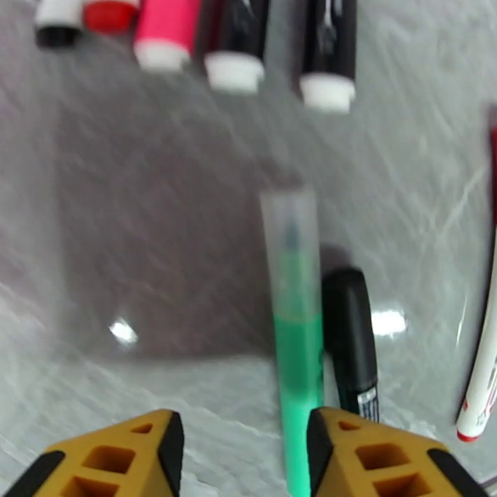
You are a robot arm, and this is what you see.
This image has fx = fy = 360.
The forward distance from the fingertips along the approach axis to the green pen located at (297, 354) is 2 cm.
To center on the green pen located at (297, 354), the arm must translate right.
